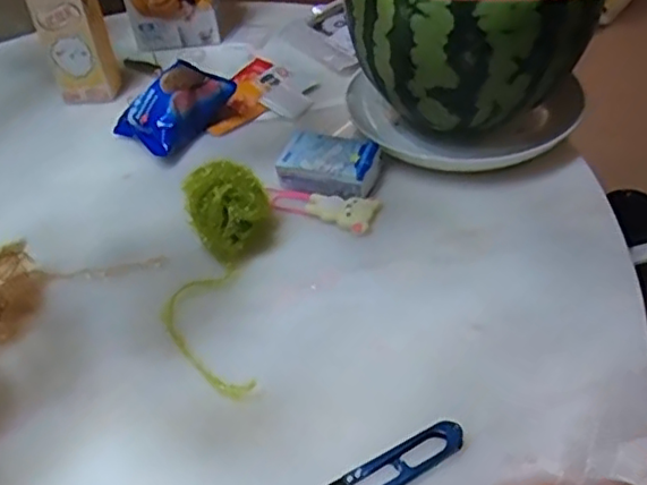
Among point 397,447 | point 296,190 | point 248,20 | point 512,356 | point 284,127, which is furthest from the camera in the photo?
point 248,20

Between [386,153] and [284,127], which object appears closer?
[386,153]

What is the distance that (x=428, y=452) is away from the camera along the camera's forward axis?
1.216 feet

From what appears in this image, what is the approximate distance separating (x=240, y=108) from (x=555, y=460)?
1.399 feet

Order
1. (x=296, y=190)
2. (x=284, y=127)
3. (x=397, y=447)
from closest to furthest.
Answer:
(x=397, y=447)
(x=296, y=190)
(x=284, y=127)

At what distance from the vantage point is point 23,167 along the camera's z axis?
618 millimetres

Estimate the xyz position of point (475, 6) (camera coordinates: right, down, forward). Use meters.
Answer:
(0.102, -0.159, 0.465)

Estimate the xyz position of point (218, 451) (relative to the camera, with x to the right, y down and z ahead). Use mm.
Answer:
(-59, 117, 386)

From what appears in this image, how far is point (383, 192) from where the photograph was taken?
0.549 metres

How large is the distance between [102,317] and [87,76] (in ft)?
1.012

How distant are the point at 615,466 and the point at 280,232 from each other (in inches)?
10.76

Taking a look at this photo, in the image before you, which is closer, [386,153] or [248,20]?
[386,153]

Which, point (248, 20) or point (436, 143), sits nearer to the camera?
point (436, 143)

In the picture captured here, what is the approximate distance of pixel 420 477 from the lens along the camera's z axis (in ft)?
1.191

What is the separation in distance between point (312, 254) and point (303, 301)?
0.049 m

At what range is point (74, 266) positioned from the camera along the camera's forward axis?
512mm

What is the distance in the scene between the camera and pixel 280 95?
665 millimetres

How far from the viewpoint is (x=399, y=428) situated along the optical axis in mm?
383

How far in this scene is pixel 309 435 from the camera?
387 mm

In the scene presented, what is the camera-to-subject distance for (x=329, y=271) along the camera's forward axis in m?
0.488

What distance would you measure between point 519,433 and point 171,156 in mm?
378

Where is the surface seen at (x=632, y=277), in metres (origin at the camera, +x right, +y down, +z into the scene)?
(0.209, 0.023, 0.466)

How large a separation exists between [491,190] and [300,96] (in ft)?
0.732
